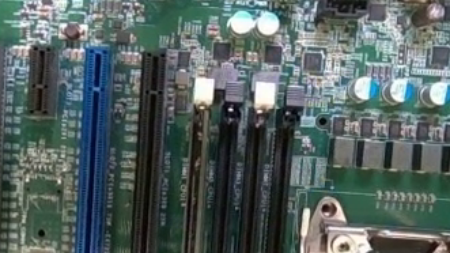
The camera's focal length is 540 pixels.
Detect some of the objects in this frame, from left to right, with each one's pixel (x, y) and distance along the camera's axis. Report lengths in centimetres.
- silver cylindrical capacitor: [394, 91], 18.8 cm
- silver cylindrical capacitor: [430, 14], 18.3 cm

